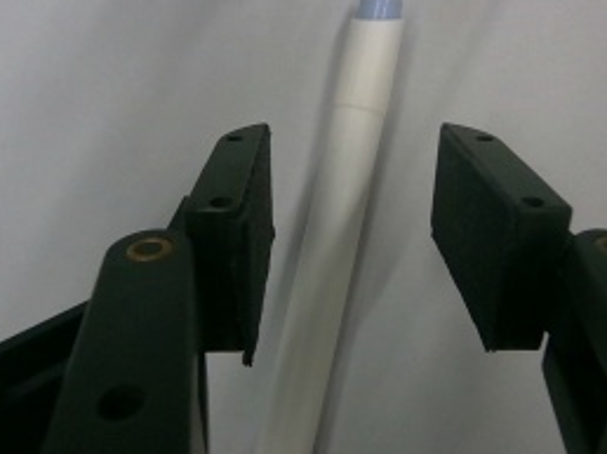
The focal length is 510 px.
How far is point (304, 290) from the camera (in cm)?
11.8
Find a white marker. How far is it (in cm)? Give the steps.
Position in the image: (339, 212)
Edges: (305, 227), (358, 239)
Span in pixels = sqrt((358 - 305)^2 + (239 - 227)^2) = 54 px
Physical span ≈ 1.3 cm
Depth = focal length * physical span / span in pixels = 510 * 1.3 / 54 = 12.3 cm
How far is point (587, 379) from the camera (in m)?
0.067
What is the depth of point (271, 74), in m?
0.130
